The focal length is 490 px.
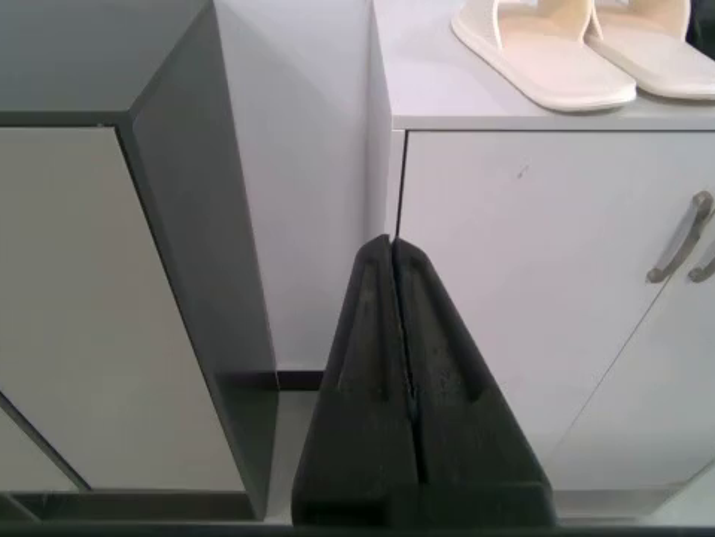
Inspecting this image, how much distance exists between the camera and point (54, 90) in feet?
1.021

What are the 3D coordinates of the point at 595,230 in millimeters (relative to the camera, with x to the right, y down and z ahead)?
(172, -27, 352)

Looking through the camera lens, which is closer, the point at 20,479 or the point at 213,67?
the point at 213,67

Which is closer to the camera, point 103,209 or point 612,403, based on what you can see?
point 103,209

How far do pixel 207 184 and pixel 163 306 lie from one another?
12.5 cm

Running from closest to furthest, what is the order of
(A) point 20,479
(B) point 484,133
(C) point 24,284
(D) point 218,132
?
1. (B) point 484,133
2. (C) point 24,284
3. (D) point 218,132
4. (A) point 20,479

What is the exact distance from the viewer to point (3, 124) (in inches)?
11.58

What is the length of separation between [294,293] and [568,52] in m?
0.521

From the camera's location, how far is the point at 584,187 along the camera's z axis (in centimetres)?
32.6

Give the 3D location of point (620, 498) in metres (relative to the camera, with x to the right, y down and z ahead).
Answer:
(0.417, 0.365, 0.763)

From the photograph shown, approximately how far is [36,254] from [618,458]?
684 mm

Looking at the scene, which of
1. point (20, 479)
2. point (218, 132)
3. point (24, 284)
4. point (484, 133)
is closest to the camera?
point (484, 133)

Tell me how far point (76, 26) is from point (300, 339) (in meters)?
0.557

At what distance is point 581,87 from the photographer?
29.0cm

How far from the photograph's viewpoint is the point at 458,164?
31.2 cm

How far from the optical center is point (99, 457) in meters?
0.589

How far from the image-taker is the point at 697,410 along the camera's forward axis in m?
0.540

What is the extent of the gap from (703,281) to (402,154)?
27.3 centimetres

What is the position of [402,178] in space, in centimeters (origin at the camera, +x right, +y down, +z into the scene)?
(3.0, -5.9, 32.1)

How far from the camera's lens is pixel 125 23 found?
39.5 cm

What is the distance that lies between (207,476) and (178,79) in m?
0.496

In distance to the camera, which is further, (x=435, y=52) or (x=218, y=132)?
(x=218, y=132)

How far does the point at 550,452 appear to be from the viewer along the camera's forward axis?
60.7 cm
